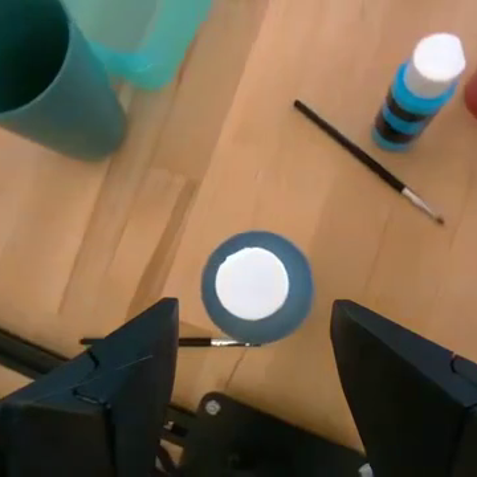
- If a laser pointer held at the thin paintbrush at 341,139 put its dot on the blue paint bottle at 424,85, in which direction across the image was it shining, left or right?
- right
- If the picture were gradually cropped from its left side, which of the blue paint bottle at 424,85 or the thin paintbrush would survive longer?
- the blue paint bottle
- If the only one of the thin paintbrush and the white cap at 253,282 left unmoved is the one nearest the lens, is the white cap at 253,282 left unmoved?
- yes
